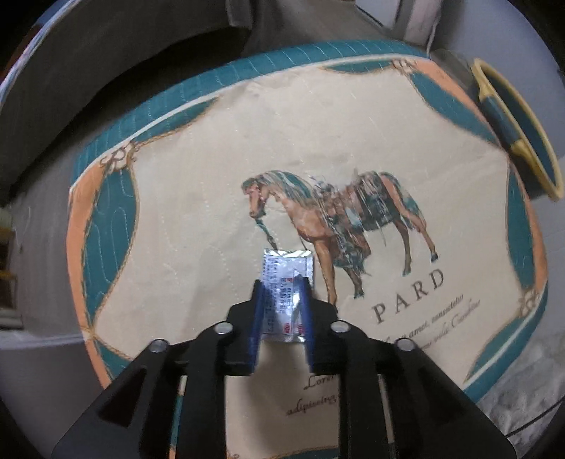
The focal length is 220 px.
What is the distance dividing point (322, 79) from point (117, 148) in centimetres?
21.1

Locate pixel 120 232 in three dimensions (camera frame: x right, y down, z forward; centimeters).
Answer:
(-13.5, -0.1, 14.5)

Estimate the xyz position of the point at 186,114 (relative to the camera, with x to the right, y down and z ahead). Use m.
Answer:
(-0.087, -0.107, 0.161)

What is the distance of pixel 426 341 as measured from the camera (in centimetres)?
11.6

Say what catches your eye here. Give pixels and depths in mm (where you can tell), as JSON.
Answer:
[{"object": "silver foil sachet", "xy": [288, 261], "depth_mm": 136}, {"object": "bin", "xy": [512, 117]}, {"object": "horse-print rug", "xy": [212, 177], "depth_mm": 152}]

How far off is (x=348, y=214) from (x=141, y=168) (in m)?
0.175

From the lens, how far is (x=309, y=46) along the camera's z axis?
0.564 ft

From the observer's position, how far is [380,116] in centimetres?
15.9

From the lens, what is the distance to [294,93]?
16.4 cm

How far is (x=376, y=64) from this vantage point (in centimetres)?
16.8

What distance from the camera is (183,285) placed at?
135mm

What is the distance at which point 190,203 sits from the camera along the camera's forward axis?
0.148m

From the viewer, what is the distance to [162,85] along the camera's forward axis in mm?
480

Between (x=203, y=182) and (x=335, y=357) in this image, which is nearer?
(x=335, y=357)

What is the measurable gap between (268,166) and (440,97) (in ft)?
0.695

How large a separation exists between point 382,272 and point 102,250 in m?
0.223

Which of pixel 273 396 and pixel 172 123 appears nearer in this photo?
pixel 273 396

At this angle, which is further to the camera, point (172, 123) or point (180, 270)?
point (172, 123)
